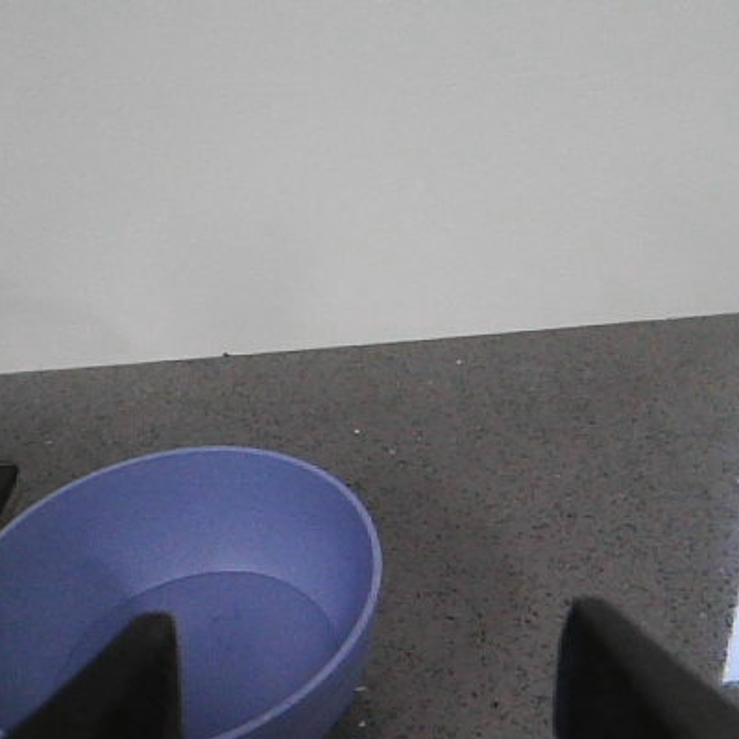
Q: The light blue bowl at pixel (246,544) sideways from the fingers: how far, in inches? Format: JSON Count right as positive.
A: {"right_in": -2.1}
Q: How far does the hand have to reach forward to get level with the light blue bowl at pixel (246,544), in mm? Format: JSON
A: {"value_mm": 257}
